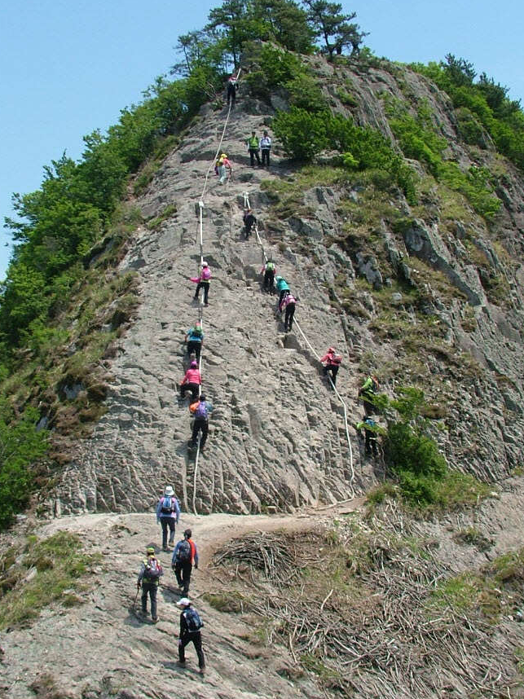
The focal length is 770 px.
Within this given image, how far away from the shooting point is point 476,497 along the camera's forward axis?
75.0 ft

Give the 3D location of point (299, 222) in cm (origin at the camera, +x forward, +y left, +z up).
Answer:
(2928, -145, 490)

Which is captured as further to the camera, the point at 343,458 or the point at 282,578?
the point at 343,458

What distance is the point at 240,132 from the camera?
35431 mm

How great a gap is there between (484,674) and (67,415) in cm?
1248

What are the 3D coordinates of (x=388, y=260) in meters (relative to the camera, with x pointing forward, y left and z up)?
(29.47, -4.90, 3.47)

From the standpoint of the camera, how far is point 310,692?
14.4m

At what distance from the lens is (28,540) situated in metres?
17.8

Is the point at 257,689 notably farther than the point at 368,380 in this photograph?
No

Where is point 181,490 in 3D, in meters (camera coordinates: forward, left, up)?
(19.13, 1.98, -3.46)

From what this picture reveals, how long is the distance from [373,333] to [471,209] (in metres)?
15.7

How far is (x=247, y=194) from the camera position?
3047cm

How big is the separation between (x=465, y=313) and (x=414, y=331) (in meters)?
3.50

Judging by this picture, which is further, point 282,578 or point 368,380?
point 368,380

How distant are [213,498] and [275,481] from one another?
1.78 meters

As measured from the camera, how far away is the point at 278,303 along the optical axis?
84.1 ft

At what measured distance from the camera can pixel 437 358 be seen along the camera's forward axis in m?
26.6

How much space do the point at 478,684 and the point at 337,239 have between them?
17.4 m

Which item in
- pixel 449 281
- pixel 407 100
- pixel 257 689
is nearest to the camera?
pixel 257 689

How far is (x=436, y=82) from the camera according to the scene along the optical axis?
56.6m

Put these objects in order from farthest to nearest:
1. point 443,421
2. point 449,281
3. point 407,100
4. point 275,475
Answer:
point 407,100 > point 449,281 > point 443,421 > point 275,475

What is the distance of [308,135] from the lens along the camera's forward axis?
110ft

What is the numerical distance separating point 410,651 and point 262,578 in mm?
3371
